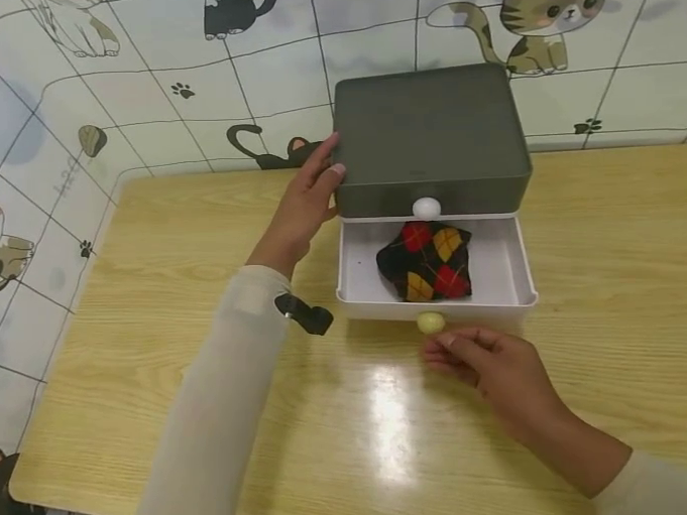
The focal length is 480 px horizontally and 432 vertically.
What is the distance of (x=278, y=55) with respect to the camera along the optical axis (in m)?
0.615

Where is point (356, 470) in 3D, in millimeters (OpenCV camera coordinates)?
(11, 261, 571)

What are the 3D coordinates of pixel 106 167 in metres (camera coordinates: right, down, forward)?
(-0.409, -0.172, 0.767)

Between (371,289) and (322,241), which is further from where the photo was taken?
(322,241)

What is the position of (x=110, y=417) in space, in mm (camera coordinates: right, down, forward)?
(-309, 241, 614)

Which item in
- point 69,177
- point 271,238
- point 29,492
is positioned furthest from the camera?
point 69,177

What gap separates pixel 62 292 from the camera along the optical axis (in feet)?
2.190

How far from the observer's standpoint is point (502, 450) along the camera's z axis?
588mm

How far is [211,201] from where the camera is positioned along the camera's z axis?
0.796 meters

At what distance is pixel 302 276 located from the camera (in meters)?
0.723

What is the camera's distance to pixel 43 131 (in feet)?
1.977

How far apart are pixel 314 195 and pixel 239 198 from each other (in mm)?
322

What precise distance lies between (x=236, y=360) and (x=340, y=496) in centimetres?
23.6

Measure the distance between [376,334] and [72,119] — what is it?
0.586m

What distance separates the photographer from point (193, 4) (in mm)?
525

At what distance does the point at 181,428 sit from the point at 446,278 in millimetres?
330

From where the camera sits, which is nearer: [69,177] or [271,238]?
[271,238]

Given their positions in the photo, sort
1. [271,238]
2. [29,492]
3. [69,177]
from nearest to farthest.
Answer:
[271,238] < [29,492] < [69,177]

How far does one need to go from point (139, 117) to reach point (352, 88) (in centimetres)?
34.0

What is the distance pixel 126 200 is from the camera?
81.7 cm

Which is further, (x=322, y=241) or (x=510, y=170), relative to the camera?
(x=322, y=241)

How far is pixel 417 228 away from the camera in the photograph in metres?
0.600

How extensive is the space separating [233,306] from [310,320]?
86 millimetres
